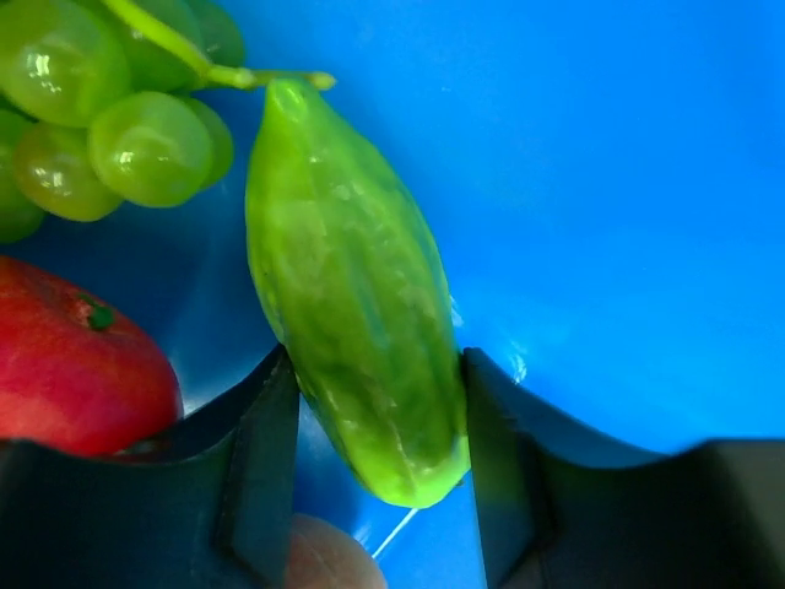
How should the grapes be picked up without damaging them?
Lift them gently by the stem so that the grapes aren't squeezed.
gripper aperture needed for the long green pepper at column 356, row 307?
approx. 0.046 metres
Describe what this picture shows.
A dark two-fingered gripper is positioned around a ridged green fruit or vegetable on a bright blue surface, with green grapes, a round red fruit and part of another rounded object nearby.
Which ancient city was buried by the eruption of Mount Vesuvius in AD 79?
Pompeii
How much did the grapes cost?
I can't tell the price of the grapes from a photo.
